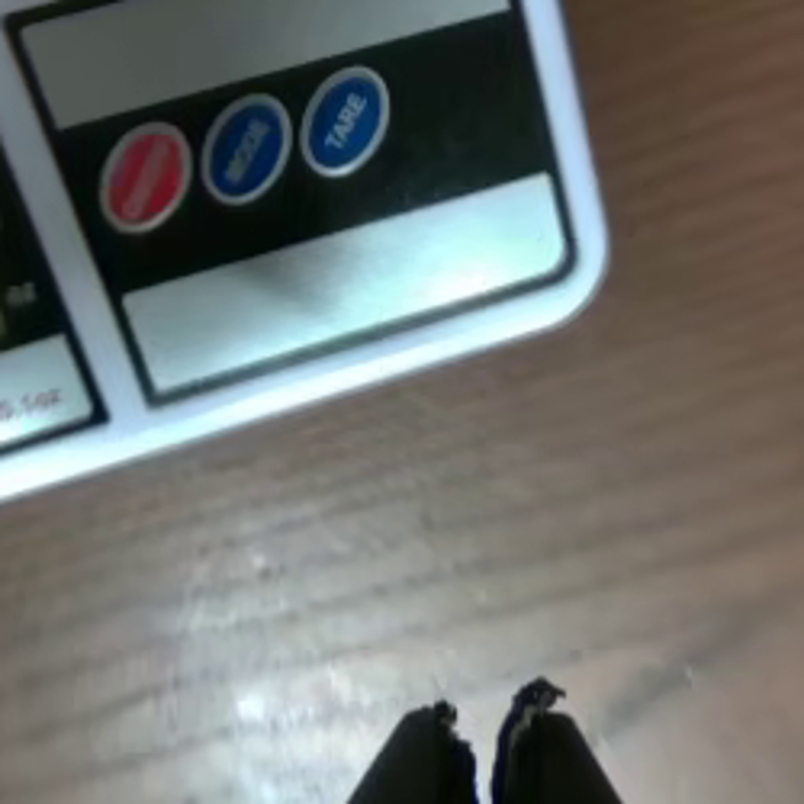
(1) I'd like to know the width of the blue tare button seen at (246,149).
Solution: 1.1 centimeters.
